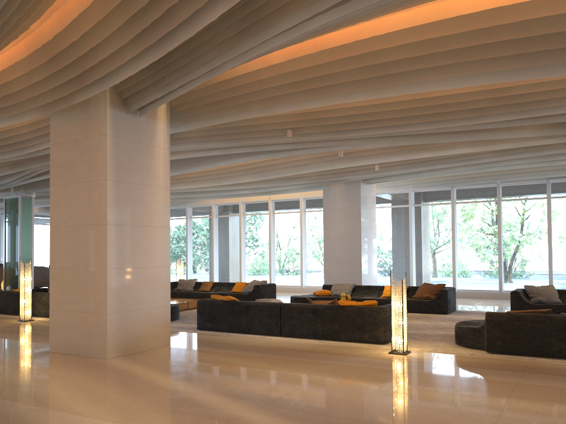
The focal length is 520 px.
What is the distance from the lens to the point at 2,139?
1063cm

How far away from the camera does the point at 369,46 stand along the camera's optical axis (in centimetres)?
625

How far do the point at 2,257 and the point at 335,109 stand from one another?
2049 cm

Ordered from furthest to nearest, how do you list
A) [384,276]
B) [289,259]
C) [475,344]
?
[289,259] > [384,276] > [475,344]

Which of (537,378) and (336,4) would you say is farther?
(537,378)

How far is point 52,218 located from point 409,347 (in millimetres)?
5689

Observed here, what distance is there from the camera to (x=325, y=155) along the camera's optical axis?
40.9 ft

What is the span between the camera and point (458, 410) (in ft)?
14.8

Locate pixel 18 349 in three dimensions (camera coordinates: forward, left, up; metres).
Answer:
(8.05, 4.07, -2.13)

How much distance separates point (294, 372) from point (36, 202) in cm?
1780

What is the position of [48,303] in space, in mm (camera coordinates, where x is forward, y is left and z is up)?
(11974, 5366, -2106)

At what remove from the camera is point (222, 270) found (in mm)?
21063

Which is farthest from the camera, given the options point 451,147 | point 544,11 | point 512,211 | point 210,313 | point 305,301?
point 512,211

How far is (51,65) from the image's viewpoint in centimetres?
677

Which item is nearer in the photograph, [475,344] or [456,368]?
[456,368]

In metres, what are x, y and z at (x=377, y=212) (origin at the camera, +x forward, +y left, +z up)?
(17.78, -3.26, -0.02)

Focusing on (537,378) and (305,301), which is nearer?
(537,378)

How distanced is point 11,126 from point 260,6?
6940mm

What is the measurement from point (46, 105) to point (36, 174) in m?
7.37

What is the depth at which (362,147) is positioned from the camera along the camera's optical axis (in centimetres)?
1027

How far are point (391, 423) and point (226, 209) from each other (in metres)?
17.3

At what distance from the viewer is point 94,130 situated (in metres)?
7.54

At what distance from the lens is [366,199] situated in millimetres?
15622
